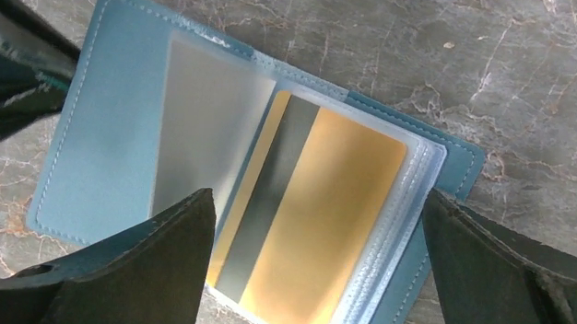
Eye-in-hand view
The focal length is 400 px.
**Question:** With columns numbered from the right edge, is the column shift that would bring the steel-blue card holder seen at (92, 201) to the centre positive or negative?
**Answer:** Negative.

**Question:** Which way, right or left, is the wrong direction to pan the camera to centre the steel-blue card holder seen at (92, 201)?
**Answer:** Right.

